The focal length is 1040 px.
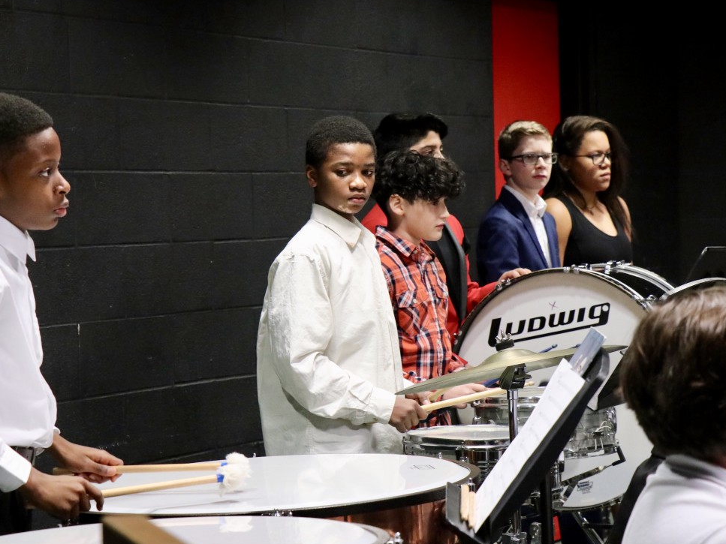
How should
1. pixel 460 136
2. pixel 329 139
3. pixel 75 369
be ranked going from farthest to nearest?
pixel 460 136, pixel 75 369, pixel 329 139

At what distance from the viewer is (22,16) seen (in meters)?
3.06

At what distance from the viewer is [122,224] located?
3.32m

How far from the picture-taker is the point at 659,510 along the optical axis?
114 centimetres

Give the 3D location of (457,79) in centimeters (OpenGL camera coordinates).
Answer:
(41, 84, -453)

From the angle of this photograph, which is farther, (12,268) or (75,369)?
(75,369)

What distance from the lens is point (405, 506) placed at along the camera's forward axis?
1739mm

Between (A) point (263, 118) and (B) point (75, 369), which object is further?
(A) point (263, 118)

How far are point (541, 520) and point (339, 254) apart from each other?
0.81 m

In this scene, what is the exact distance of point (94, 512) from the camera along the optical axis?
1.70m

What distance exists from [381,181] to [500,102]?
1.98 meters

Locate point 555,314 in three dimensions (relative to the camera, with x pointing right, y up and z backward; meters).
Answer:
(0.61, -0.14, -3.31)

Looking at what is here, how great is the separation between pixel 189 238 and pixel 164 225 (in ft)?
0.35

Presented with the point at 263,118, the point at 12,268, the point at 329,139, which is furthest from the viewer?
the point at 263,118

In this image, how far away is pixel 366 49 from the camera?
163 inches

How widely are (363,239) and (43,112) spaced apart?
91 centimetres

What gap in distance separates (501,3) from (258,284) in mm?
2014

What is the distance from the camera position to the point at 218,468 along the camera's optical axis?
187 cm

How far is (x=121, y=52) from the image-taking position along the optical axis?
3324mm

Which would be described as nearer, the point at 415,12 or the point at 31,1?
the point at 31,1

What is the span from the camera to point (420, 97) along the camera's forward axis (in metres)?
4.36

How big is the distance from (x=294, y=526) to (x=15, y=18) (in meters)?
2.07

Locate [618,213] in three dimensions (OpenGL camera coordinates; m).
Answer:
(0.99, 0.23, -4.07)
